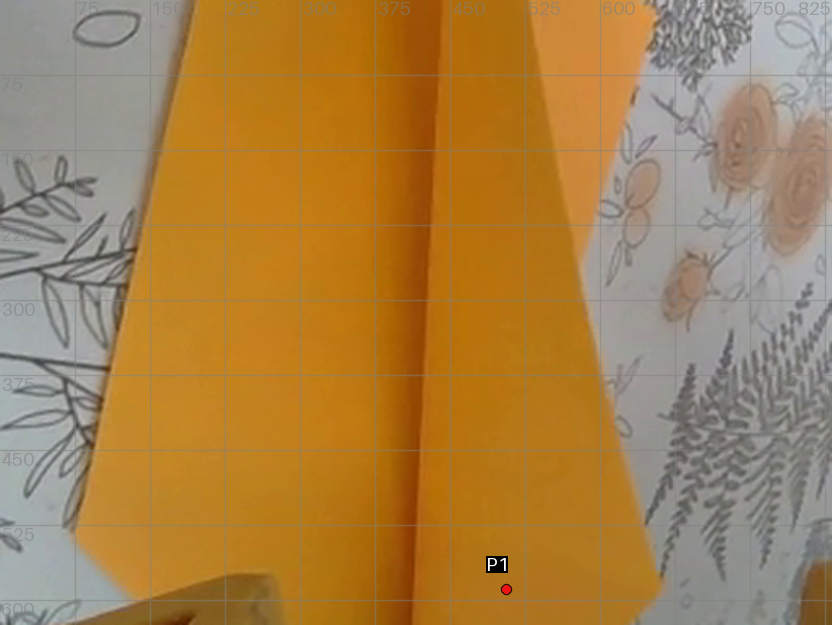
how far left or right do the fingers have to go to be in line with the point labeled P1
left by 0.005 metres
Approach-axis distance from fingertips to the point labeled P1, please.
0.051 metres
